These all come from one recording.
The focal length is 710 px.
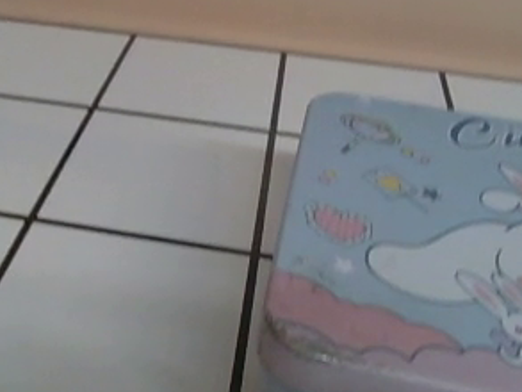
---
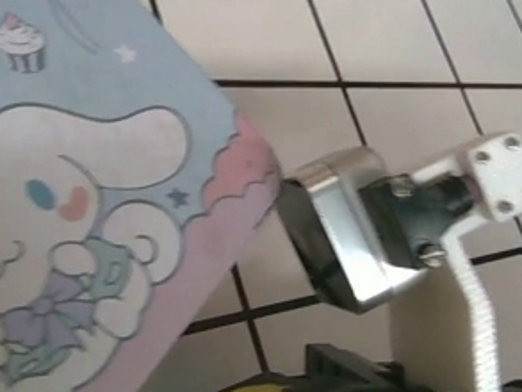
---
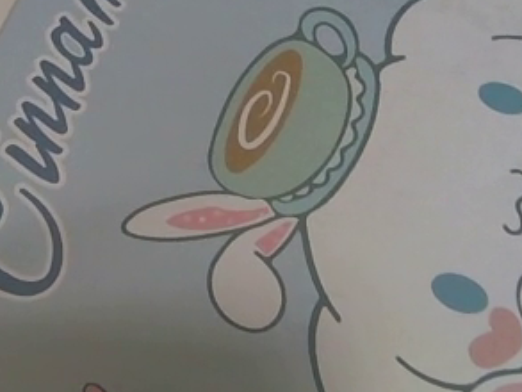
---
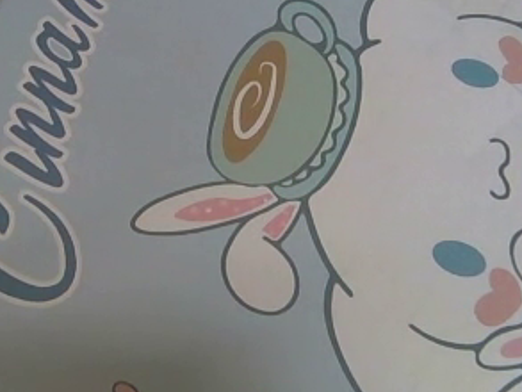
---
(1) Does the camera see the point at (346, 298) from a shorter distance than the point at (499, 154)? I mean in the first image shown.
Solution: Yes.
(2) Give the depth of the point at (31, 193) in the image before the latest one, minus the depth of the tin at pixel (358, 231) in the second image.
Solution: -8.4 centimeters.
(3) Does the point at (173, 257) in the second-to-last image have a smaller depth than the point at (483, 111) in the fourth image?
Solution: Yes.
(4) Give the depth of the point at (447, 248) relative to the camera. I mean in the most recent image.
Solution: 11.0 centimeters.
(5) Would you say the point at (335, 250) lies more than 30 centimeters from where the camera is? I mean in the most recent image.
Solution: No.
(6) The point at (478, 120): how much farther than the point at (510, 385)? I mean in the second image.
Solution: 20.8 centimeters.
